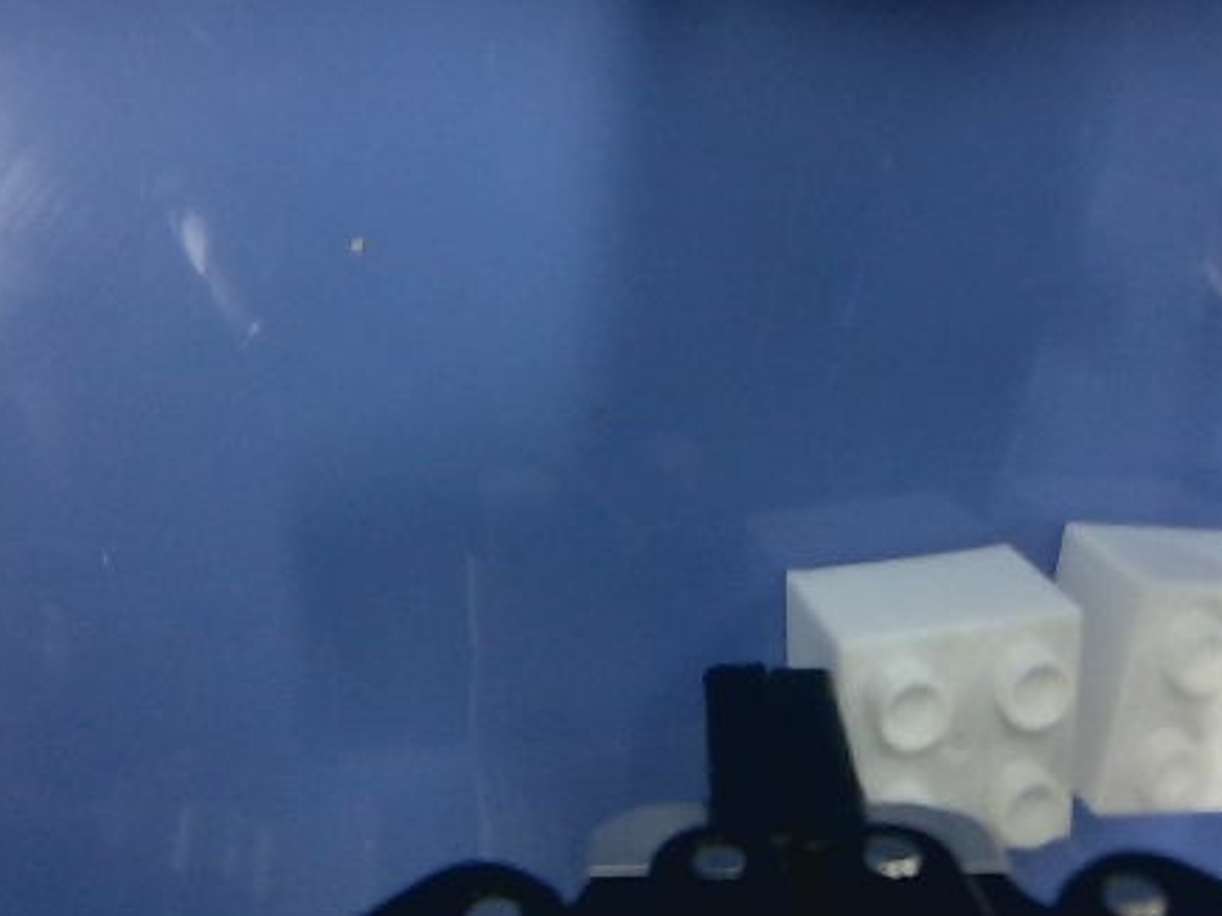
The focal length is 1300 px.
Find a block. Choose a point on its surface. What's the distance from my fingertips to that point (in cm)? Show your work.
Where the fingertips would meet: pixel (766, 750), depth ~ 16.0 cm
Block: pixel (1214, 627), depth ~ 16.7 cm
Forward = object depth - fingertip depth = 16.7 - 16.0 = 0.7 cm
Right of the fingertips ~ 5.8 cm
Down from the fingertips ~ -1.3 cm
Distance = sqrt(forward**2 + right**2 + down**2) = sqrt(0.7**2 + 5.8**2 + (-1.3)**2) = 6.0 cm
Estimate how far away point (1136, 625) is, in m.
0.17
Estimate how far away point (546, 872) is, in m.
0.17
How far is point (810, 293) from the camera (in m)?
0.17
